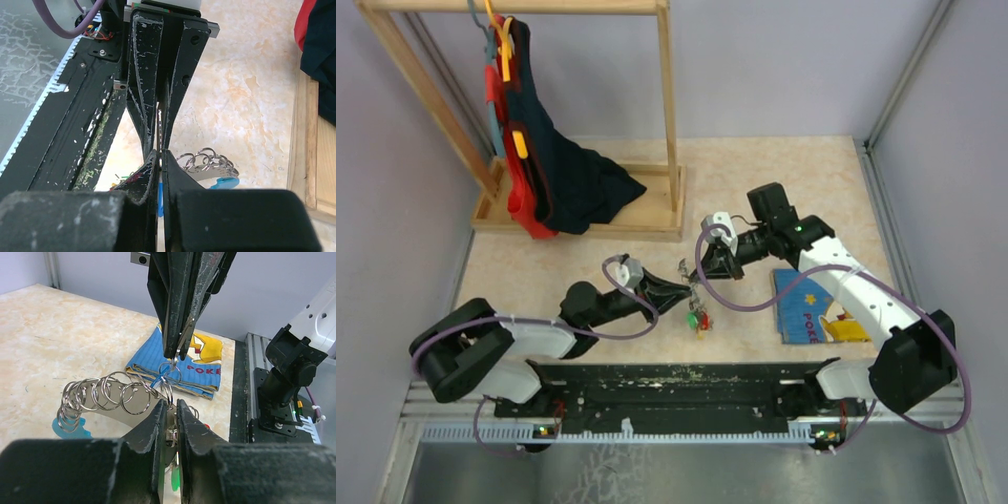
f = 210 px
Prompt: What depth would a depth sensor at the camera report for the point at (59, 178), in m? No need to be exact.
Response: approx. 0.35m

Prompt: Report the point-to-point distance between the point at (262, 135) and the point at (59, 178). In m, please. No need to be exact.
Response: approx. 0.38m

Prompt: What is the distance between the camera and the point at (88, 175), in m? No need to be exact.
Response: approx. 0.36m

Prompt: Give me the depth of the point at (262, 135). In m, please. No need to be exact.
Response: approx. 0.40m

Prompt: What depth does the camera see the point at (215, 58) at, in m? No need to be exact.
Response: approx. 0.47m

Prompt: The point at (290, 104) — depth, in m? No need to be exact.
Response: approx. 0.43m

Prompt: How far does the camera sit from the point at (108, 59), in m? No need to be exact.
Response: approx. 0.45m

